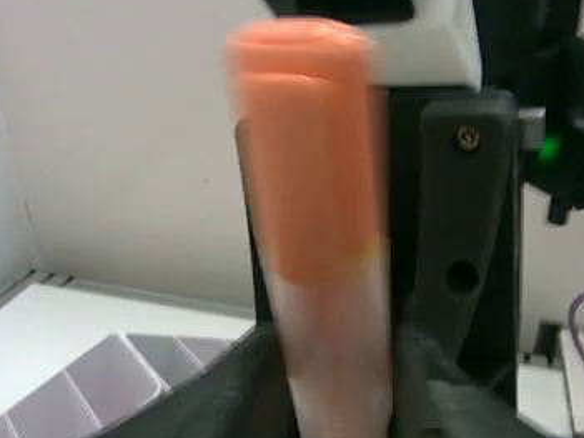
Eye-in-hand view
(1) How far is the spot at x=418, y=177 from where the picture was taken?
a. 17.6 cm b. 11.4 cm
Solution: a
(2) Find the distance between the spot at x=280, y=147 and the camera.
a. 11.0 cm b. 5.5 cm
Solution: a
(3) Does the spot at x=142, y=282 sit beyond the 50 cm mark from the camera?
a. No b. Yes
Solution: b
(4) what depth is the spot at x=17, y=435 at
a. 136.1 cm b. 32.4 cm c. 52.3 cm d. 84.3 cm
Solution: c
